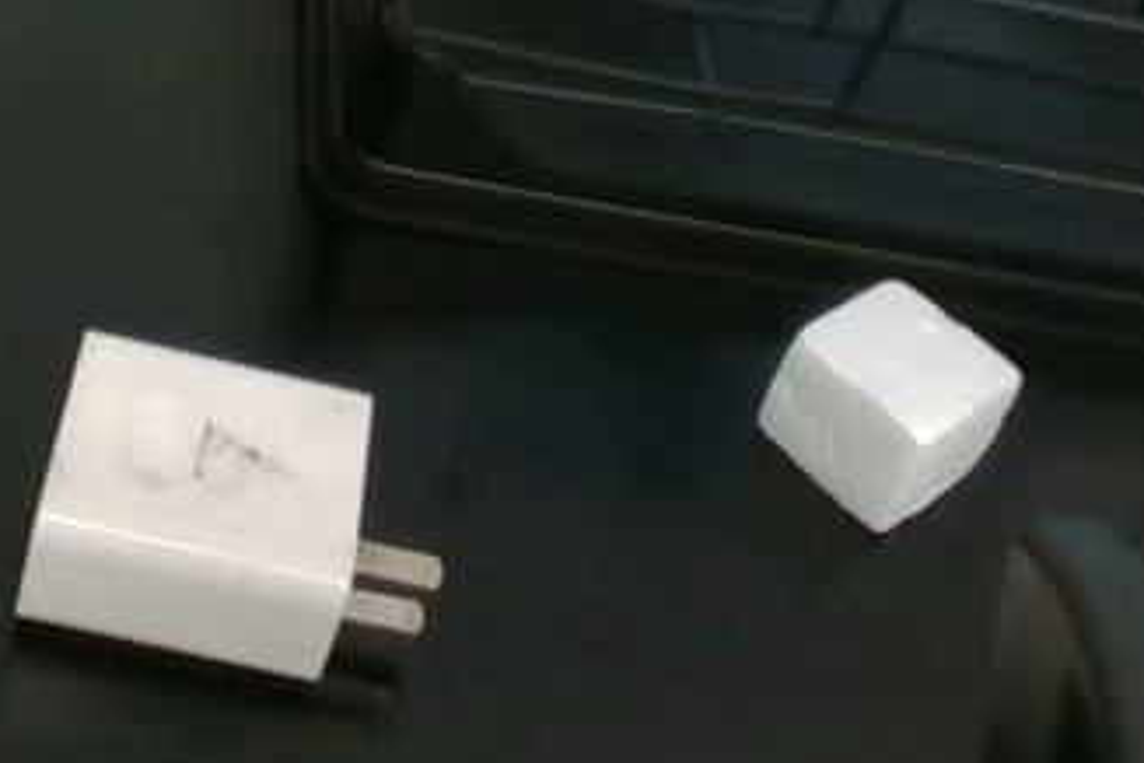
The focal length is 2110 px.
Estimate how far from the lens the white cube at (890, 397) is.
About 423 mm from the camera.

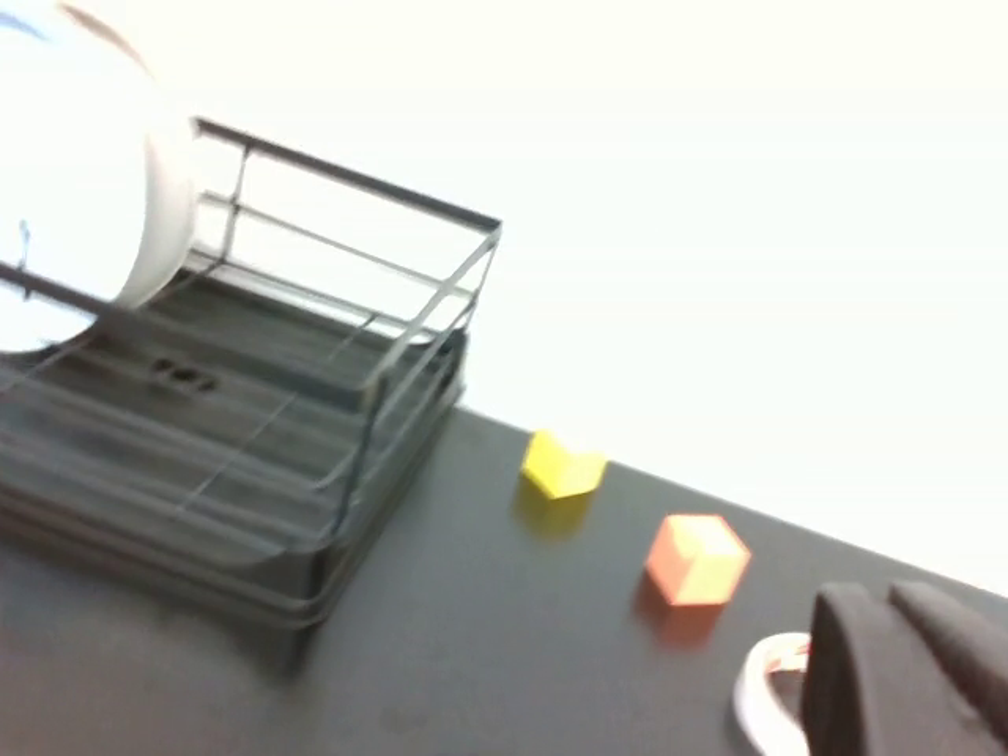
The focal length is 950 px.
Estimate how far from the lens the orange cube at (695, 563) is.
About 558 mm from the camera.

